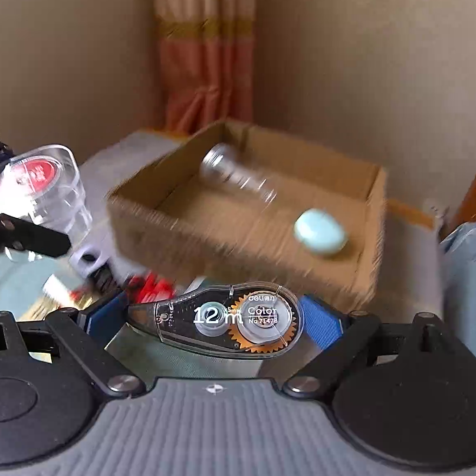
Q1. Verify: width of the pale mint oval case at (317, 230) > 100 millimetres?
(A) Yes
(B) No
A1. (B)

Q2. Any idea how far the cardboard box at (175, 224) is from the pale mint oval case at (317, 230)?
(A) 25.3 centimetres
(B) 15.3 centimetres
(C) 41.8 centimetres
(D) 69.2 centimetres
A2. (B)

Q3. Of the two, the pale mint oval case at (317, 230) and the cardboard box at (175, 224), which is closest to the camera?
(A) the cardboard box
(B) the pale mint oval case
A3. (A)

